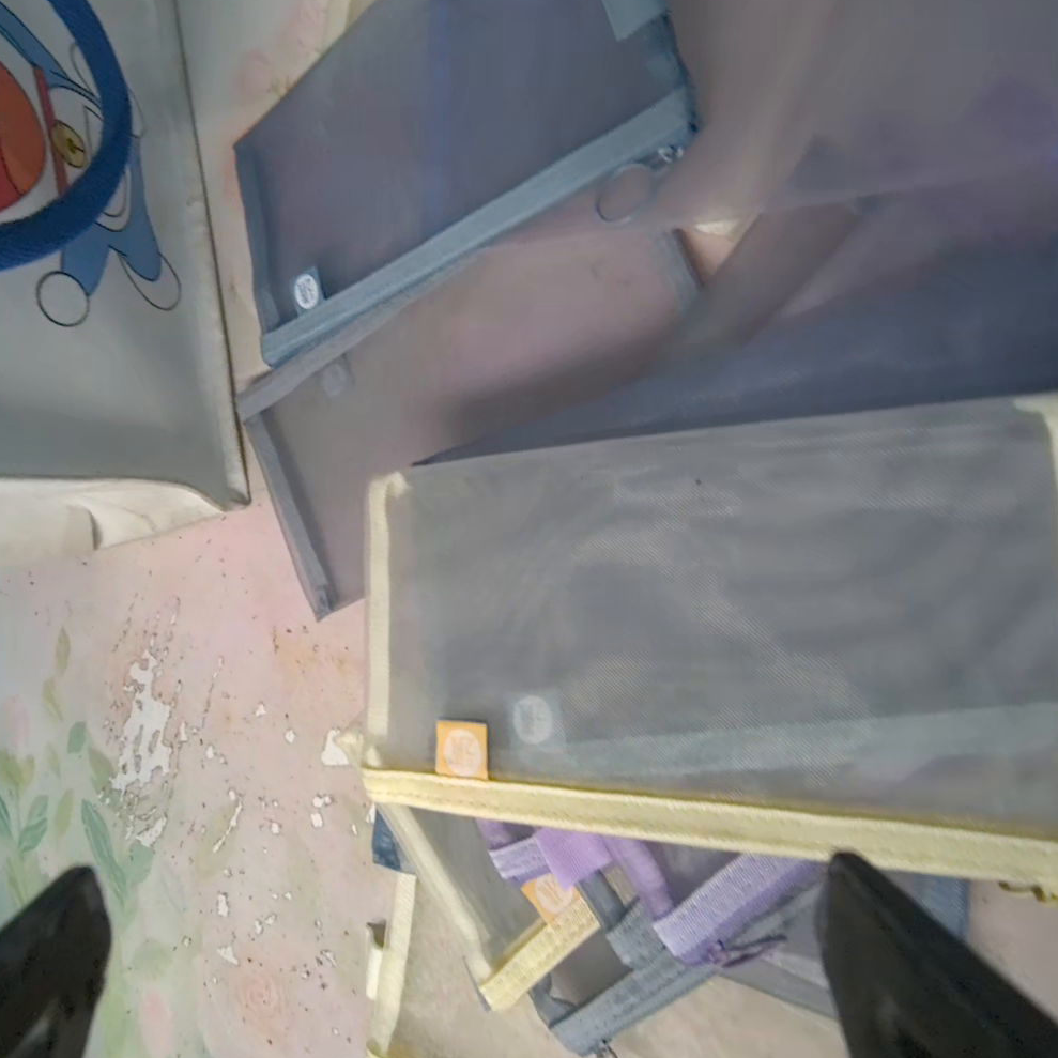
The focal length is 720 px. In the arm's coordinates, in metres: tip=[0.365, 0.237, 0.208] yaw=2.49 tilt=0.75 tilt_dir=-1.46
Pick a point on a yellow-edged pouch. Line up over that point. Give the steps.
Yellow-edged pouch: pixel (740, 611)
Going straight down, the gripper lands at: (706, 681)
Error right in the picture ≈ 0.010 m
Error up in the picture ≈ 0.020 m
Picture right, in the arm's axes = (cos(yaw), sin(yaw)) = (cos(2.49), sin(2.49)) = (-0.795, 0.606)
Picture up, in the arm's axes = (-sin(yaw), cos(yaw)) = (-0.606, -0.795)
Move = error right × picture right + error up × picture up = 0.010 × (-0.795, 0.606) + 0.020 × (-0.606, -0.795) = (-0.020, -0.010) m
Target = tip + move = (0.365, 0.237) + (-0.020, -0.010) = (0.345, 0.227) m
Distance to move = √((-0.020)² + (-0.010)²) = 0.022 m
Lined up before the move (within 0.02 m)? 0.022 ≥ 0.02, so no
